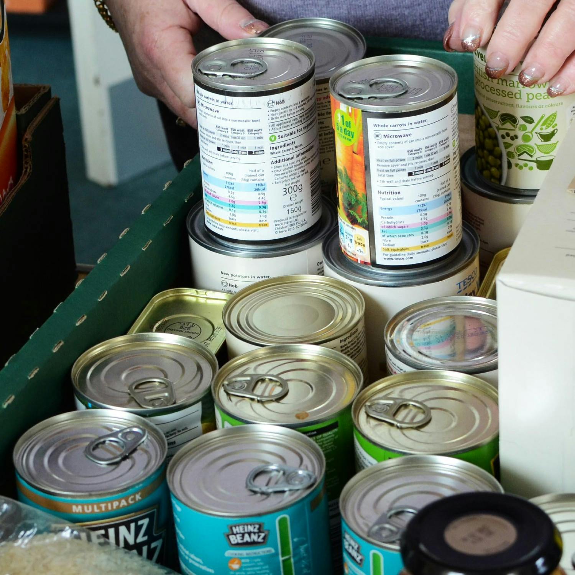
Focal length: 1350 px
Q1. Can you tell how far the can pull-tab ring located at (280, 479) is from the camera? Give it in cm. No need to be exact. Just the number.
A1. 64

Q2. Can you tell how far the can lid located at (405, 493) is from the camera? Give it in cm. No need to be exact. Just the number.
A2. 64

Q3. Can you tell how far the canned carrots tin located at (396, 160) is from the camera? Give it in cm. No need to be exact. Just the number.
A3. 73

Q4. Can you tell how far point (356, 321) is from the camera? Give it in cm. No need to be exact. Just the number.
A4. 75

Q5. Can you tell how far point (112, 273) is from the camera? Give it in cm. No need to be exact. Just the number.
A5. 81

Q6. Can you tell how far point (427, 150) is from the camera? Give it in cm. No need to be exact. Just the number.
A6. 73

